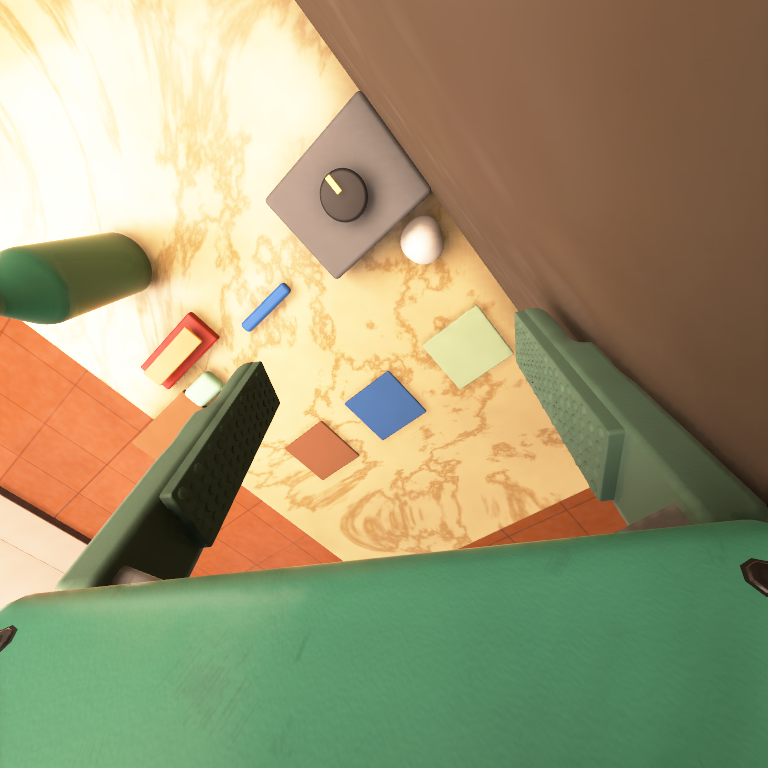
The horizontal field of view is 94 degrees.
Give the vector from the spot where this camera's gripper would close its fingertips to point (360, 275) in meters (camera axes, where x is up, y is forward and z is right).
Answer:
(0.128, 0.309, -0.031)

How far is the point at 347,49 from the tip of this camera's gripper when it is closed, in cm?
16.9

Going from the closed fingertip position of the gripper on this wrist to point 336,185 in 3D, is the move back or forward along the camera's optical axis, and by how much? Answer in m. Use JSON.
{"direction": "forward", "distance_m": 0.199}

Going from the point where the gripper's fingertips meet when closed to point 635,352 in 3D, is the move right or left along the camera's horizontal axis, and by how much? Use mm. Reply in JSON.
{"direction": "right", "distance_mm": 46}

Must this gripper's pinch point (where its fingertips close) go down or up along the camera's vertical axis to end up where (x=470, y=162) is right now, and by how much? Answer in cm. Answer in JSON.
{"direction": "up", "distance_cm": 4.5}

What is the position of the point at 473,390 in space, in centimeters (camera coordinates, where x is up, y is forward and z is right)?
(-0.9, 52.4, 13.1)

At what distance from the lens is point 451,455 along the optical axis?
0.584 meters

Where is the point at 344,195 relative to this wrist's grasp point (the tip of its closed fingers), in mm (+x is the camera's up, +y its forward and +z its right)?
(175, 206, -40)

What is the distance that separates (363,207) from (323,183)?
0.143ft

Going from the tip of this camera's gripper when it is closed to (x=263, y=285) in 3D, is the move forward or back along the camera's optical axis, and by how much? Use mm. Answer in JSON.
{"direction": "forward", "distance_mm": 323}

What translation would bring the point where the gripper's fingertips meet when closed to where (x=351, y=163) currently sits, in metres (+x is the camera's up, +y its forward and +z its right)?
(0.208, 0.208, -0.033)

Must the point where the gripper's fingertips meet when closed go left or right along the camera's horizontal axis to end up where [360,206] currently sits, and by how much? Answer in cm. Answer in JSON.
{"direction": "left", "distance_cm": 2.5}

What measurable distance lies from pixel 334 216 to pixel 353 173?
0.140 ft

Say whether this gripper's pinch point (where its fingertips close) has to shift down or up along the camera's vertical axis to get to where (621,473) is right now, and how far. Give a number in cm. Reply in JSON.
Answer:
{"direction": "down", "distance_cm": 2.9}

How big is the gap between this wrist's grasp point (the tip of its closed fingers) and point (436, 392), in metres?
0.392

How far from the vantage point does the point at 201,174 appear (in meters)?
0.412

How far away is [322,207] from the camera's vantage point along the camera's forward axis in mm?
374

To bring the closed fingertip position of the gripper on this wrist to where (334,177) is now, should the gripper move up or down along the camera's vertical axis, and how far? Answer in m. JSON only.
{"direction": "up", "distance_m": 0.189}

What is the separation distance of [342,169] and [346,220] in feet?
0.146

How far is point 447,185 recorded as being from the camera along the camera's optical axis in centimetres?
18.6
